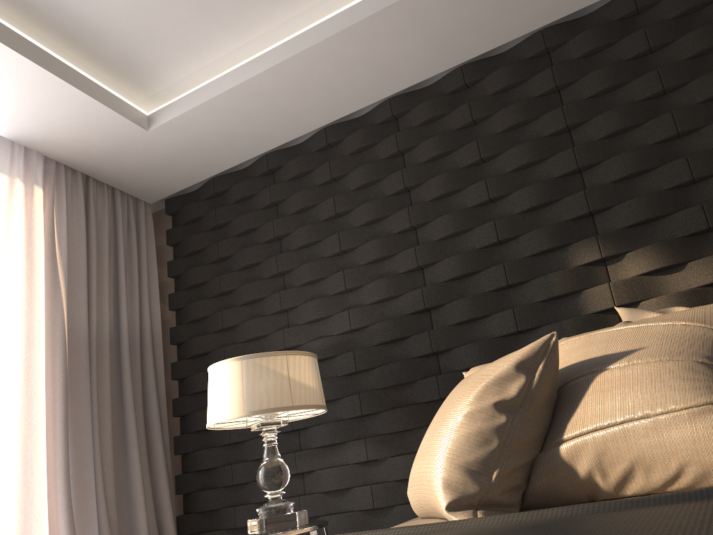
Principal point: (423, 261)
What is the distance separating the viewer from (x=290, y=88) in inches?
113

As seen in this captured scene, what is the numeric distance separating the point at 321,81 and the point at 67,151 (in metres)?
1.35

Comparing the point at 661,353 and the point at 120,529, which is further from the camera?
the point at 120,529

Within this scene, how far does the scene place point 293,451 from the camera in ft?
9.68

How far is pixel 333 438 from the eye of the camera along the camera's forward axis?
2813 mm

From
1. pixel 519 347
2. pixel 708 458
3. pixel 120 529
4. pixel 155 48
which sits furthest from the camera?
pixel 120 529

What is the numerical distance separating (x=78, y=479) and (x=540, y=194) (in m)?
2.41

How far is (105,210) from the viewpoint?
3.38 meters

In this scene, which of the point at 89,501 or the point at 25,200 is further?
the point at 25,200

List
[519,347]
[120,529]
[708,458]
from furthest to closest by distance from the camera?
[120,529], [519,347], [708,458]

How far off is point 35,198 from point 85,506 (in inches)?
57.0

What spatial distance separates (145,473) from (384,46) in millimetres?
2394

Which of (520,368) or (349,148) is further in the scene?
(349,148)

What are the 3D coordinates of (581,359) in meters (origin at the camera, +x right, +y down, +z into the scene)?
(0.38, 0.24, 1.49)

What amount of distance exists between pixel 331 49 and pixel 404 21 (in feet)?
1.13

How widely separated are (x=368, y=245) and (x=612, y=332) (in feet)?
5.35

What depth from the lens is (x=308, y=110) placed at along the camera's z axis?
307 centimetres

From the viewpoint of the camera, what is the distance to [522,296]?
2.57 meters

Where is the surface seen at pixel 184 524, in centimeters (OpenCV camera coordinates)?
(-123, 134, 313)

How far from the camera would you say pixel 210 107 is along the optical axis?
2915 mm

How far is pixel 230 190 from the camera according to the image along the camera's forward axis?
3.48 metres

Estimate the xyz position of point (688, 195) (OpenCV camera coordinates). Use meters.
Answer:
(1.01, -0.25, 2.35)

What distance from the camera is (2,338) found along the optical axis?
2620 mm
